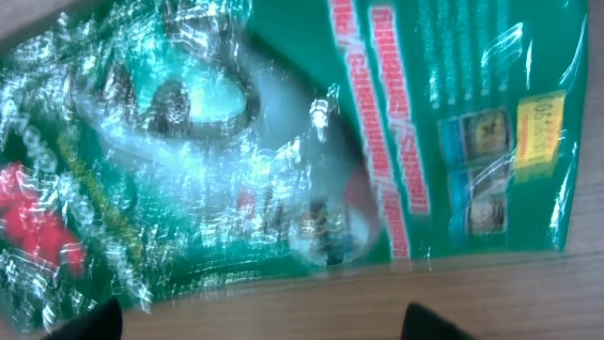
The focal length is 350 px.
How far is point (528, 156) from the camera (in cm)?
11.0
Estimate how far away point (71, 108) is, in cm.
13.1
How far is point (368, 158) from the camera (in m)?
0.120
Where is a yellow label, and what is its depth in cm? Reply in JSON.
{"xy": [540, 108], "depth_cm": 10.3}
